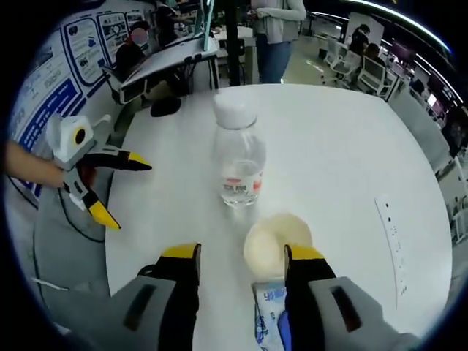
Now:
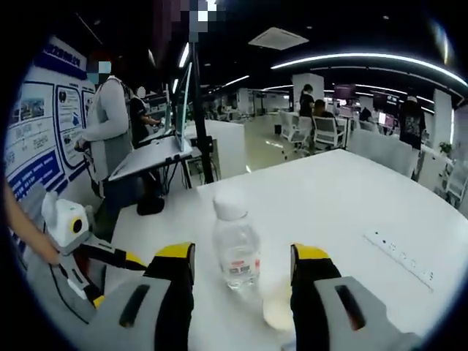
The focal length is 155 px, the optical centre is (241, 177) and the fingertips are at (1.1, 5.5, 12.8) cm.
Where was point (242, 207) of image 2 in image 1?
[248, 114]
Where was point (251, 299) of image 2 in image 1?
[243, 220]
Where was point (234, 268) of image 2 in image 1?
[229, 184]
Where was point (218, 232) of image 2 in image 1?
[217, 142]
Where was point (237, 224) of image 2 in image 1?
[241, 134]
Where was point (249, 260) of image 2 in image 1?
[248, 180]
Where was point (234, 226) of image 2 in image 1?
[237, 136]
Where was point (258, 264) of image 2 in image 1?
[258, 186]
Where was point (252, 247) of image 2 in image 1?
[257, 163]
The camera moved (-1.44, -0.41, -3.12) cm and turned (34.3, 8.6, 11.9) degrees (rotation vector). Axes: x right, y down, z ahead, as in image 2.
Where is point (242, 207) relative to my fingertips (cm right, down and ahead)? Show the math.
In image 1: (248, 114)
Lens distortion: small
With the camera's turn undone = (248, 114) rotated by (-34.3, -8.6, -11.9) degrees = (221, 212)
Parallax in x = 221 - 242 = -21 px
Pixels from centre = 221 - 241 = -20 px
Depth = (focal length * move right - pixels from centre * move ahead) / parallax = (155 * (-1.44) - (-20) * (-3.12)) / (-21) = (-223.2 - 62.4) / (-21) = -285.6 / (-21) = 13.6 cm
Right of the camera = (x - centre x) * depth / focal length = (242 - 241) * 13.6 / 155 = 0.1 cm
Down from the camera = (y - centre y) * depth / focal length = (207 - 177) * 13.6 / 155 = 2.6 cm
From the fingertips = (right, down, depth) - fingertips = (0.1, 2.6, 13.6) - (1.1, 5.5, 12.8) = (-1.0, -2.9, 0.8) cm
Is that point where the fingertips would close? no
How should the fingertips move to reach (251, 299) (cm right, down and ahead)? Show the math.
In image 1: (243, 220)
Lens distortion: too large to triangulate
Depth: about 18.6 cm
Right of the camera: about 1.5 cm
Down from the camera: about 19.0 cm
From the fingertips = (right, down, depth) - fingertips = (1.5, 19.0, 18.6) - (1.1, 5.5, 12.8) = (0.4, 13.5, 5.8) cm
Is that point where the fingertips would close? no
